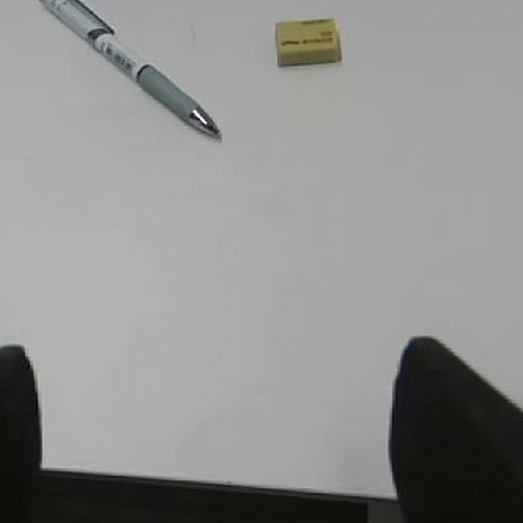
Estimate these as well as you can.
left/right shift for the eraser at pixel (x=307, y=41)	5.3 cm right
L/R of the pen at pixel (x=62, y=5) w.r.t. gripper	left
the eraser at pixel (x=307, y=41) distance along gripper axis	31.1 cm
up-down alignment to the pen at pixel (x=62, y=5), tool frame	1.4 cm up
